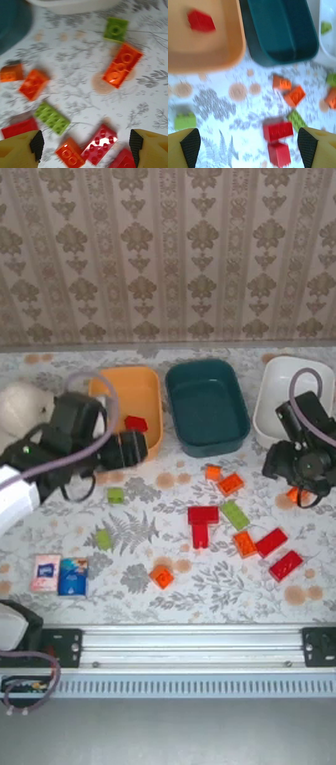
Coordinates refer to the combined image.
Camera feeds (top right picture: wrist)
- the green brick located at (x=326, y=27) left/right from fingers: right by 9.2 in
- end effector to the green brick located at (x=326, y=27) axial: 14.4 in
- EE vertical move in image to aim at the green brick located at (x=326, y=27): up
